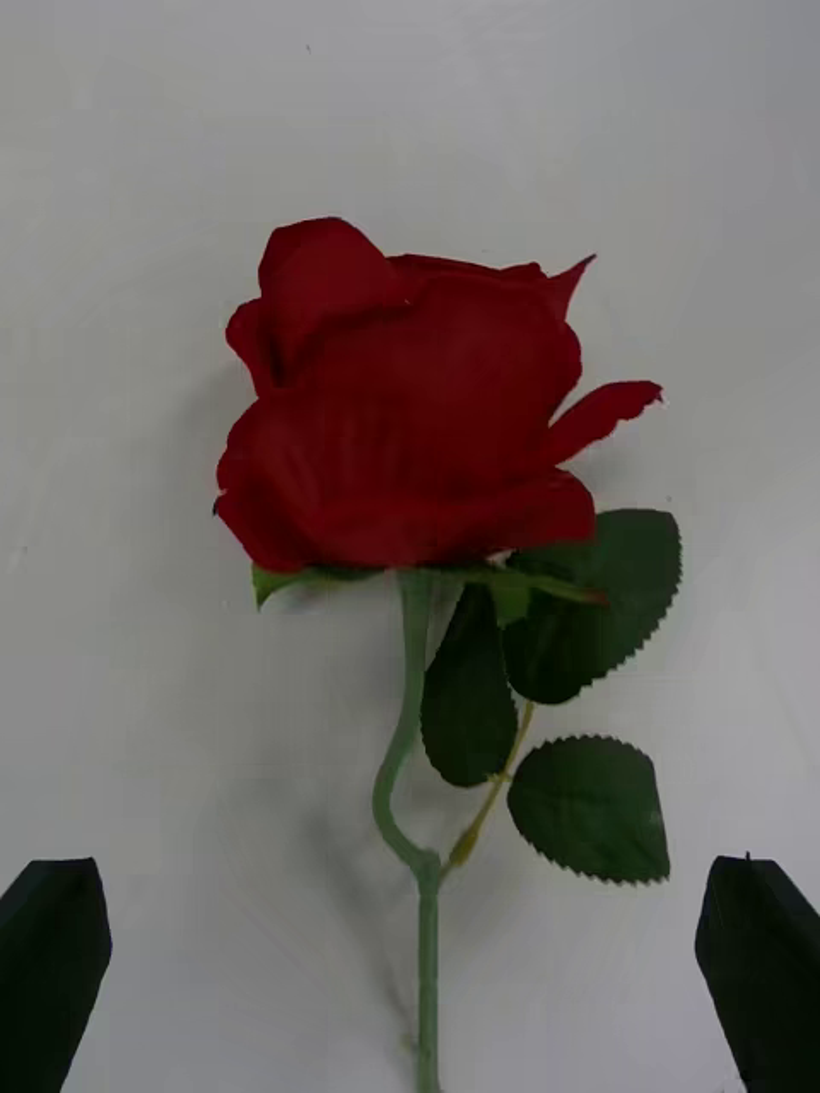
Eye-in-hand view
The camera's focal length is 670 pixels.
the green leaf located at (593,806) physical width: 4 cm
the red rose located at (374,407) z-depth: 12 cm
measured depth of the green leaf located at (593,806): 16 cm
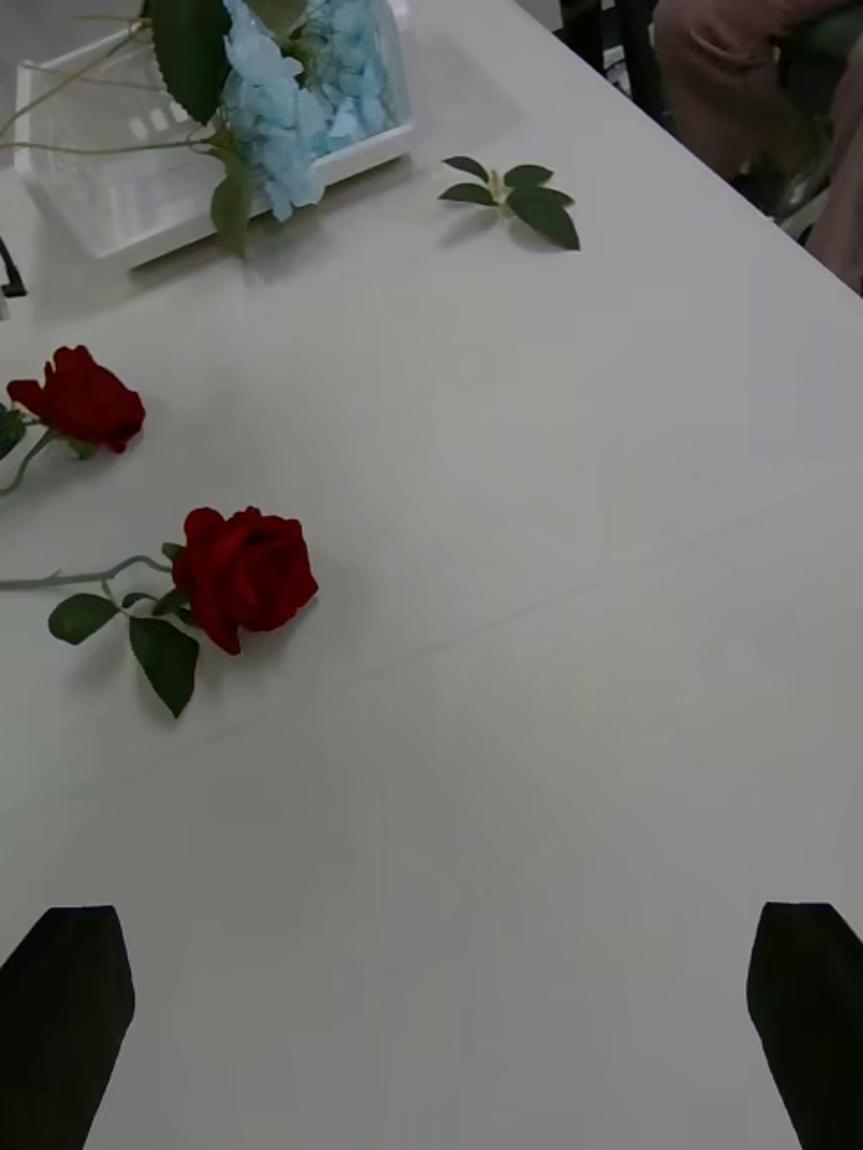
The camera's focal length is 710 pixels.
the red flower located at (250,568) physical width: 8 cm
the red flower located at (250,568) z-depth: 40 cm
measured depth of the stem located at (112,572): 50 cm
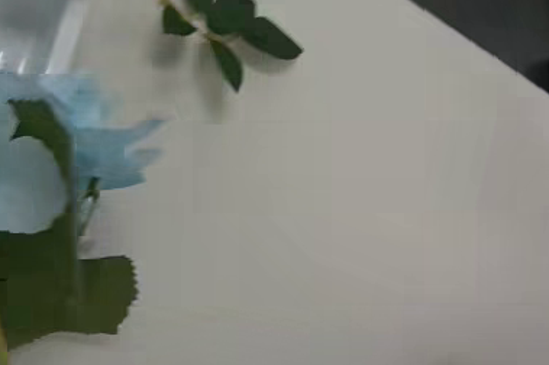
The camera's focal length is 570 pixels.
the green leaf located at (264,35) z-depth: 49 cm
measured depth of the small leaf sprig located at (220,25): 46 cm
